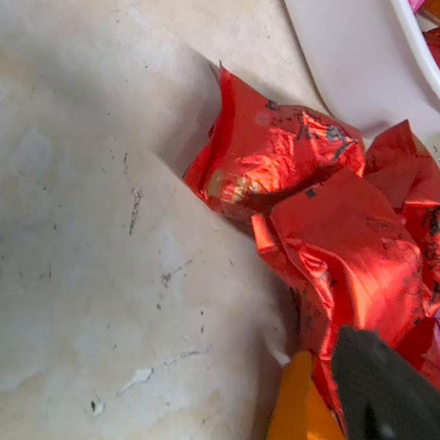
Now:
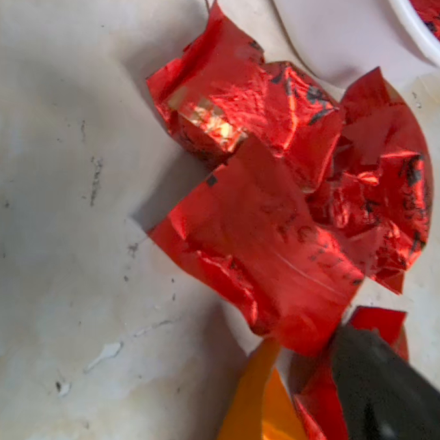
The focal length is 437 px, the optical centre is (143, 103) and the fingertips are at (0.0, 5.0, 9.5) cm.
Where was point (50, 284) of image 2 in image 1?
[89, 306]
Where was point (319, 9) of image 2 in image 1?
[346, 62]
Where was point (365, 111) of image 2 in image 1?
[391, 160]
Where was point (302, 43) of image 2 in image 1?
[330, 94]
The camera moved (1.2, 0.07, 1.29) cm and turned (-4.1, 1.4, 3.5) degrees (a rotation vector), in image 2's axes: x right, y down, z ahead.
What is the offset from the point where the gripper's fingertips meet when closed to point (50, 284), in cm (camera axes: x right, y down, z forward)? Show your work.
Match in image 1: (89, 306)
Lens distortion: small
With the camera's turn undone = (89, 306) rotated by (4.1, -1.4, -3.5) degrees = (91, 273)
Shift in x = 91 - 50 = 41 px
Pixels from centre = 91 - 143 = -52 px
Depth = (focal length * move right - pixels from centre * move ahead) / shift = (437 * 1.2 - (-52) * 1.29) / 41 = (524.4 - (-67.08)) / 41 = 591.48 / 41 = 14.4 cm
Right of the camera: about -3.1 cm
Down from the camera: about 5.6 cm
Offset = (right, down, depth) - fingertips = (-3.1, 5.6, 14.4) - (0.0, 5.0, 9.5) = (-3.1, 0.6, 4.9) cm
Would the fingertips close on that exact spot? no
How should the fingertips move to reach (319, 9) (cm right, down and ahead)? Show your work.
Match in image 1: (346, 62)
Lens distortion: small, but non-square pixels can throw off triangulation
Depth by eye: about 21.0 cm
Right of the camera: about 8.5 cm
Down from the camera: about -4.3 cm
Offset = (right, down, depth) - fingertips = (8.5, -4.3, 21.0) - (0.0, 5.0, 9.5) = (8.5, -9.3, 11.5) cm
Would the fingertips close on that exact spot? no
